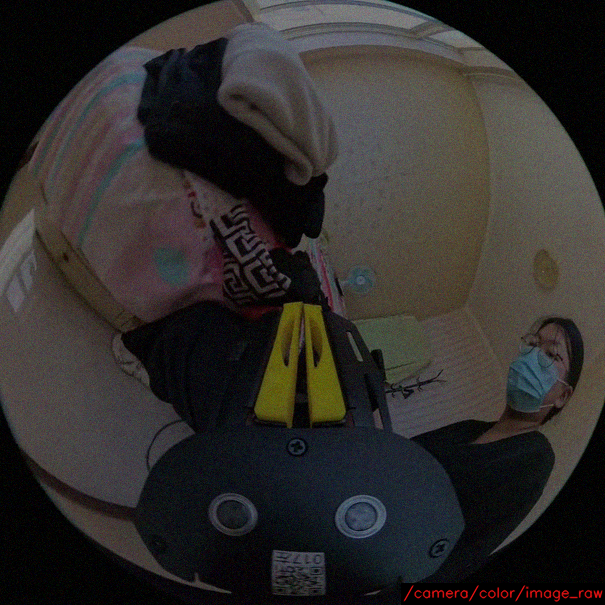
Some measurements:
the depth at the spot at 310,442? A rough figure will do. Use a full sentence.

The depth of the spot at 310,442 is 5 centimetres.

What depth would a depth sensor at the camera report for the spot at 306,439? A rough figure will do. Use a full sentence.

The spot at 306,439 appears at a camera distance of 5 centimetres.

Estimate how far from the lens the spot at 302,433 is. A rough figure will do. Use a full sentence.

The range from the camera to the spot at 302,433 is 5 centimetres.

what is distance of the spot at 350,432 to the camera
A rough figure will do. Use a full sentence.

Relative to the camera, the spot at 350,432 sits at a depth of 5 centimetres.

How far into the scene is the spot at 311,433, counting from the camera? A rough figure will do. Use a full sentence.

Measured from the camera, the spot at 311,433 is 5 centimetres away.

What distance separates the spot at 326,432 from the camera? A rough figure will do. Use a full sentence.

The photo places the spot at 326,432 at a depth of 5 centimetres.

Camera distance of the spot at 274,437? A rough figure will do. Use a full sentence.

Looking through the camera, the spot at 274,437 is about 5 centimetres away.

